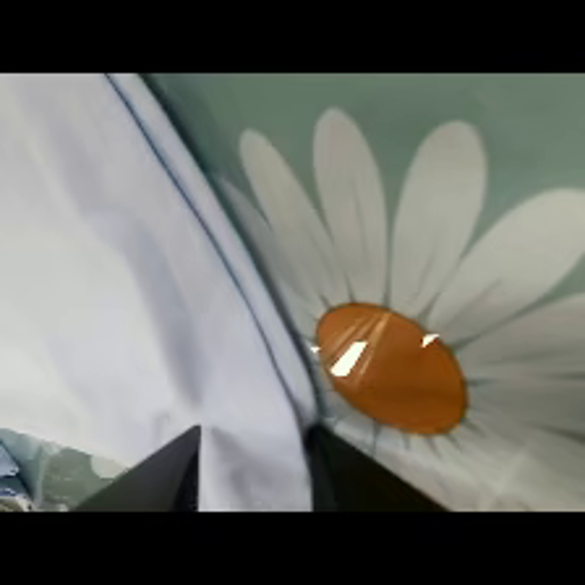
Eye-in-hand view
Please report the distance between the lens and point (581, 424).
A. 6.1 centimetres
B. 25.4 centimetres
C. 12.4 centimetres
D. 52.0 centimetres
C. 12.4 centimetres
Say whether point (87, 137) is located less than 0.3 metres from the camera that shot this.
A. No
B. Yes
B. Yes
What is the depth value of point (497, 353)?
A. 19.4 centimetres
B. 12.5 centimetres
B. 12.5 centimetres
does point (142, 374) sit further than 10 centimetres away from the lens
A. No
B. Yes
B. Yes
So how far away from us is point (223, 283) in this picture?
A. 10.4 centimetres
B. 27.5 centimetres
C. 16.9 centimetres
C. 16.9 centimetres
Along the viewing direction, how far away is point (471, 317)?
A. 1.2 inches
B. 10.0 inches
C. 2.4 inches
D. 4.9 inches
D. 4.9 inches
